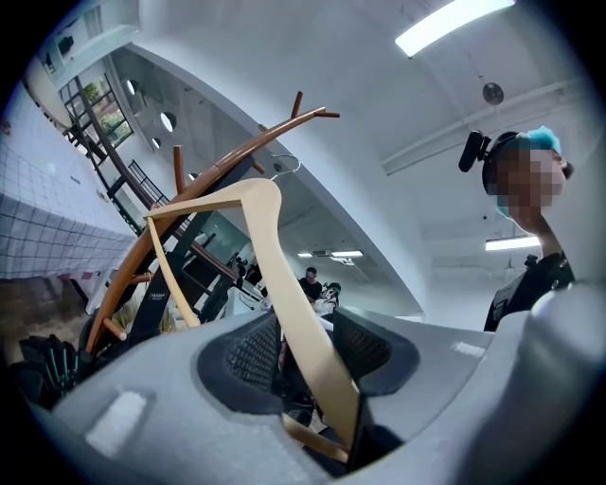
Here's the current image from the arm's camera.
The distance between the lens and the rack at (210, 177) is 0.25 meters.
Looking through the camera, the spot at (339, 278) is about 5.13 meters away.
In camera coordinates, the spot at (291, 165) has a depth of 1.38 meters.
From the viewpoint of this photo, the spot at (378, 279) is 4.20 meters away.
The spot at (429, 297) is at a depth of 2.42 meters.
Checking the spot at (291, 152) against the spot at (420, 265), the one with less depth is the spot at (291, 152).
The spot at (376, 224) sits 1.71 meters from the camera.
